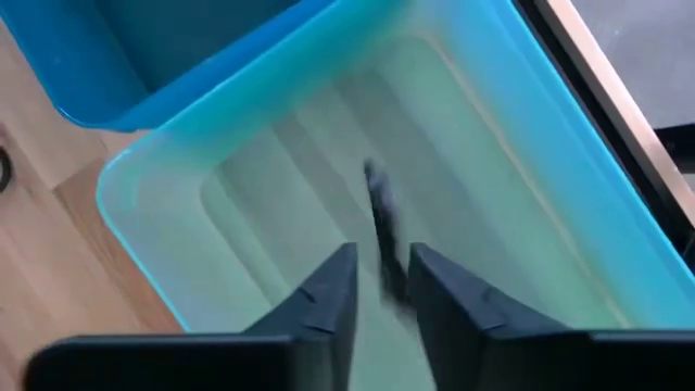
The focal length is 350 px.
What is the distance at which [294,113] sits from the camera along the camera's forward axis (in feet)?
0.69

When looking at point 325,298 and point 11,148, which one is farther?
point 11,148

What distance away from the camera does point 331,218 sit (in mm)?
212

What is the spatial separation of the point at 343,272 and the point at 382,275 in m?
0.14

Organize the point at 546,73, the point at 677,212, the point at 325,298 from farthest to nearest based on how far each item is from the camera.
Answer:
the point at 677,212
the point at 546,73
the point at 325,298

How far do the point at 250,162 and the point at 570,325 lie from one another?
21.7cm

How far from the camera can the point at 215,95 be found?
0.473ft

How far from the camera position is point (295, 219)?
0.21 meters

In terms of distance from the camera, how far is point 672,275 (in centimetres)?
15.1

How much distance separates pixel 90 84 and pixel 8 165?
10.4 centimetres

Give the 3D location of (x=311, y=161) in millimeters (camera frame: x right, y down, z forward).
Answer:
(-26, -21, 210)

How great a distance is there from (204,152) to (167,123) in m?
0.06

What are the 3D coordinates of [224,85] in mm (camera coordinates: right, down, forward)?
(-53, -45, 142)

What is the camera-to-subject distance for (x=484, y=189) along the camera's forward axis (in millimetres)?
207

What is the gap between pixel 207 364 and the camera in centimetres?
3.5

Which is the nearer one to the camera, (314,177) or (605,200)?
(605,200)

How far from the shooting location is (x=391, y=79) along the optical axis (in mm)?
205

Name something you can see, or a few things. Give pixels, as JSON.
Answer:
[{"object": "blurred black USB cable", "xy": [376, 212]}, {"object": "thin black cable", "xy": [382, 244]}]
